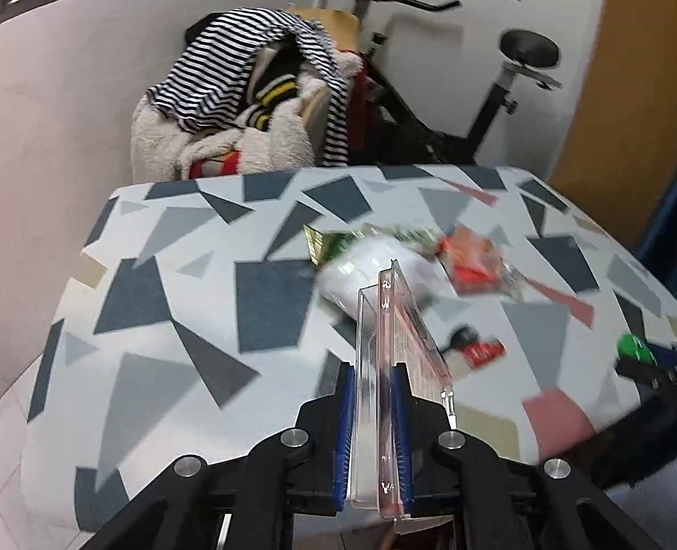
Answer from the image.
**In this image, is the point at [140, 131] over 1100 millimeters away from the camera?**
no

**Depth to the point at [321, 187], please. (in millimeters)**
608

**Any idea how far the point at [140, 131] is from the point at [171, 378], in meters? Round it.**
0.82

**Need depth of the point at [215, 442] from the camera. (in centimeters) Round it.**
27

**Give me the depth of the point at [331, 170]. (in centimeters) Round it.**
66

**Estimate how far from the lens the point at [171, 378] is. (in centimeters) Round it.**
32

